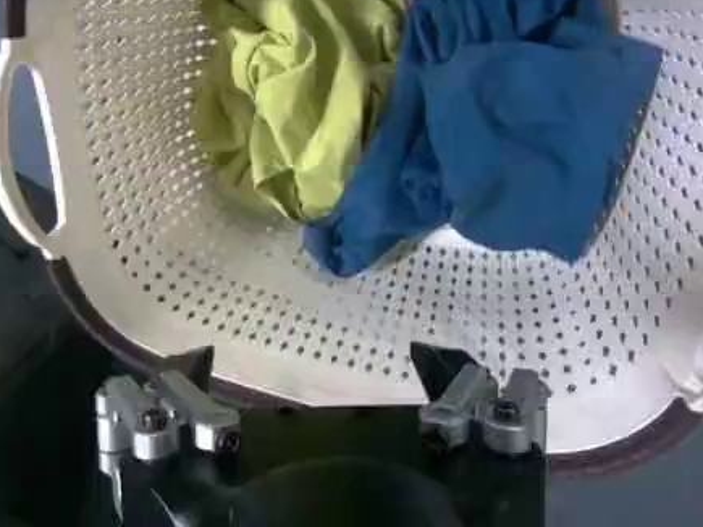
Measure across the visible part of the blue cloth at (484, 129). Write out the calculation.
Real size ~ 14.4 cm
Edge pixels: (393, 86), (611, 189)
Size in pixels = sqrt((611 - 393)**2 + (189 - 86)**2) = 241 px
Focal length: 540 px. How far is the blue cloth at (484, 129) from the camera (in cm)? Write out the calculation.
Depth = focal length * real size / size in pixels = 540 * 14.4 / 241 = 32.3 cm
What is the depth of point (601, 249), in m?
0.337
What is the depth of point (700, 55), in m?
0.255
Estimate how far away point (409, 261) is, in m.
0.424
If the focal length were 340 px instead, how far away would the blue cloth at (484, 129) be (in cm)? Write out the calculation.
Depth = focal length * real size / size in pixels = 340 * 14.4 / 241 = 20.3 cm
